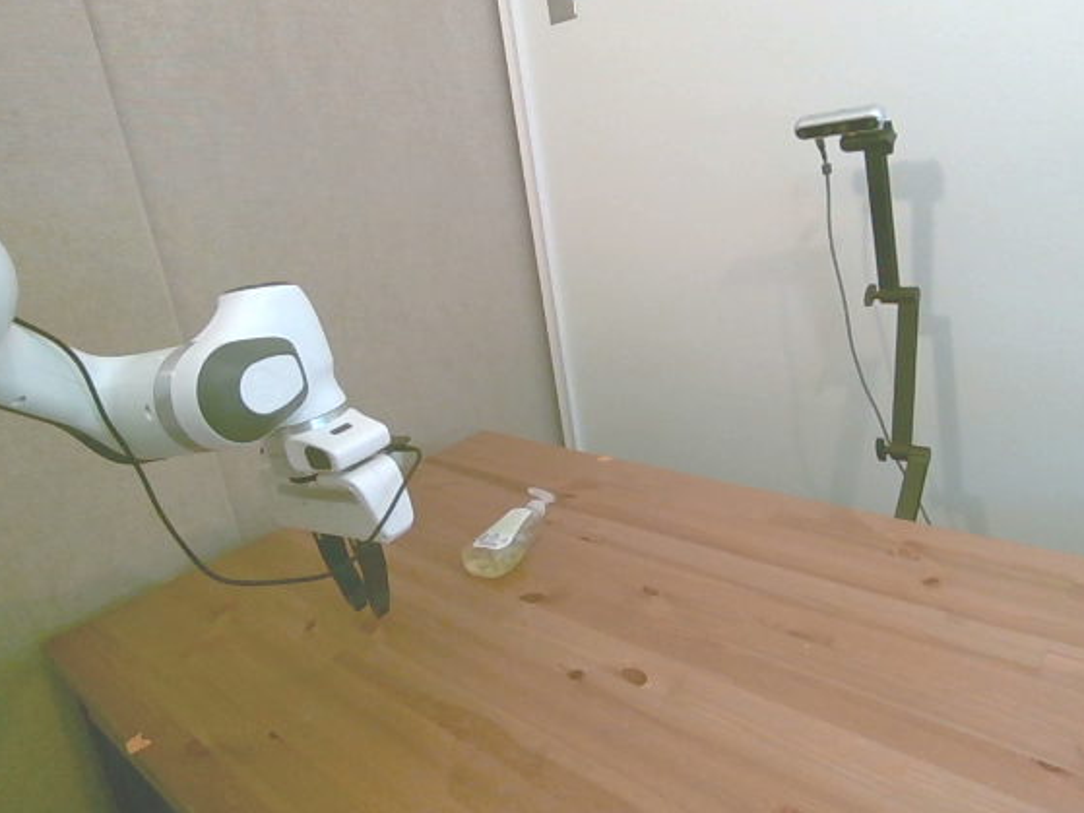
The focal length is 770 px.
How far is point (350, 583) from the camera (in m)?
0.795
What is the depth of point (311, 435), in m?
0.714
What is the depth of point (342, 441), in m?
0.703
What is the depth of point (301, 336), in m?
0.711
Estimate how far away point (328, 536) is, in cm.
78.2
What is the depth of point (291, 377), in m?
0.672
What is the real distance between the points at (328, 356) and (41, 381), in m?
0.226
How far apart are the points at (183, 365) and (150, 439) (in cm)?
7.4
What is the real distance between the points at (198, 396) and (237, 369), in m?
0.035
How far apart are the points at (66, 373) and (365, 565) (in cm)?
31.3
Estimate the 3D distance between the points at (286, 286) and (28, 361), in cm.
20.5
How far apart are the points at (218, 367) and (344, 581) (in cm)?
28.9
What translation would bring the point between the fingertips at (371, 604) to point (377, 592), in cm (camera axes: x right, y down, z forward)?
1.2, -1.9, -2.1
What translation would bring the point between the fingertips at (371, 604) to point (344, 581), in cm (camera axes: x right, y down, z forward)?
-2.6, -2.6, -0.6
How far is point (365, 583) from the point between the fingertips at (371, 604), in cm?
4.4
